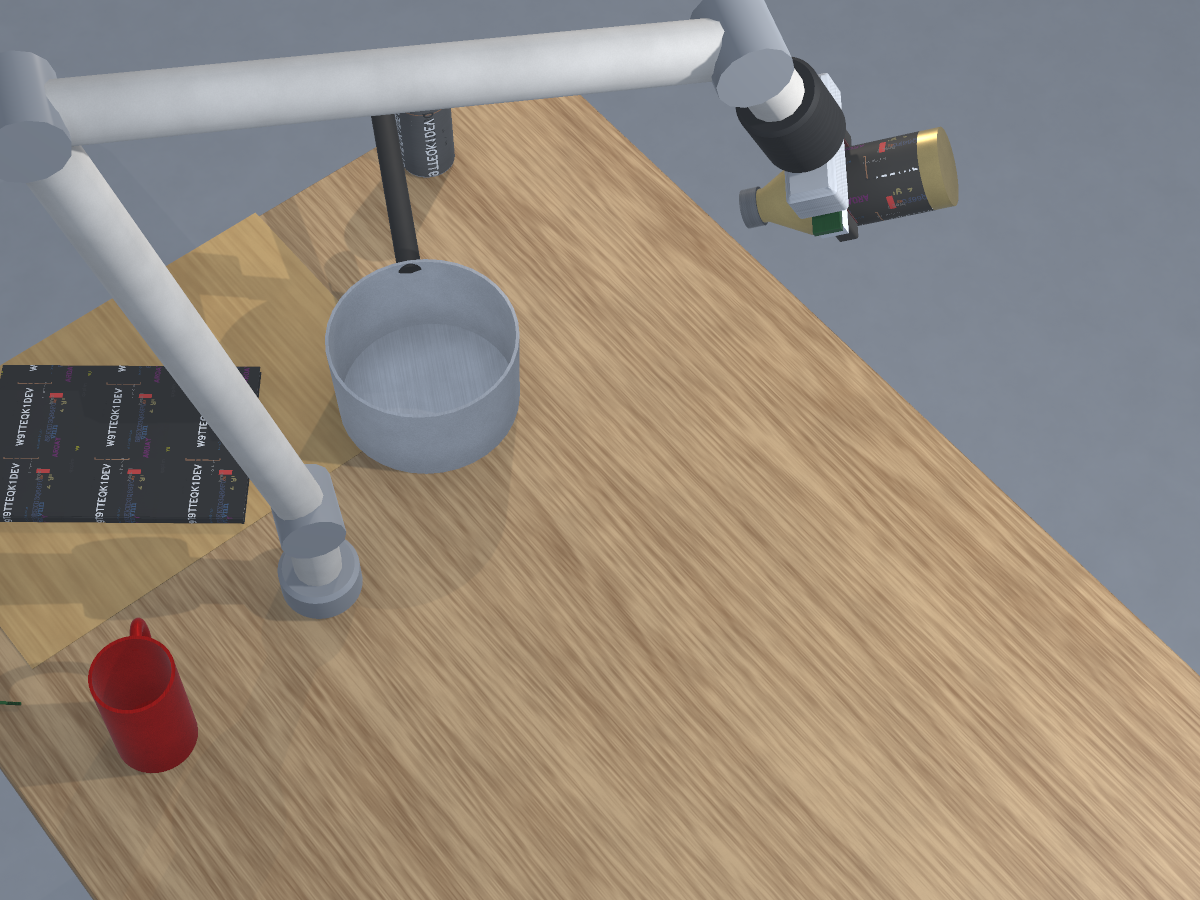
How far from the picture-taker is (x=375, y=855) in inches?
66.11

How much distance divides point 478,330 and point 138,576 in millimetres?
383

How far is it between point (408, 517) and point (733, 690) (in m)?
0.33

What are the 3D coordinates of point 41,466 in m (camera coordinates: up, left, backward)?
(-0.015, 0.495, -1.862)

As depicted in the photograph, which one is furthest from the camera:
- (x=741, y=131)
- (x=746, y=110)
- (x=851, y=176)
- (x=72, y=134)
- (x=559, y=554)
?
(x=741, y=131)

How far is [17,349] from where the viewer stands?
2831 mm

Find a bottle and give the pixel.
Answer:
[873,183]

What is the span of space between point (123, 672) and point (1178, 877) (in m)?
0.86

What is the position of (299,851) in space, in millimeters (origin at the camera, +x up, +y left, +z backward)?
(-321, 241, -1681)

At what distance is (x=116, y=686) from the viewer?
1.70 metres

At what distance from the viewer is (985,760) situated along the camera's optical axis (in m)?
1.73

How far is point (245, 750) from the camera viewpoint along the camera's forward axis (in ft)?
5.67

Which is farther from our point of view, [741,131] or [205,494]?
[741,131]

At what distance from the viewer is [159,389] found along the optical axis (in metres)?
1.91

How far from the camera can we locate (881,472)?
1.88 meters

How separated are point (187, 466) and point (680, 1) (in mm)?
1567

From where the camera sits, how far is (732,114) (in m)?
3.06

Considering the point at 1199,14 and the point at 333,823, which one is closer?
the point at 333,823
